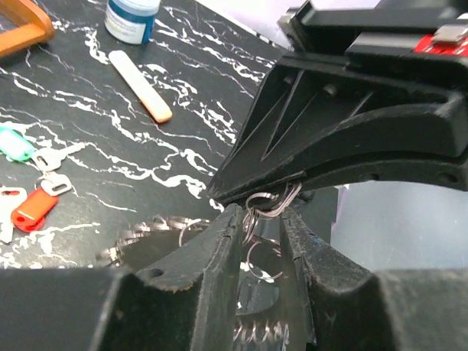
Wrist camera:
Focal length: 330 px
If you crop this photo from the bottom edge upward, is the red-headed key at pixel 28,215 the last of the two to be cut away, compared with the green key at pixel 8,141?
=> No.
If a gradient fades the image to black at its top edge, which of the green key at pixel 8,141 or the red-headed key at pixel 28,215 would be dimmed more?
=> The green key.
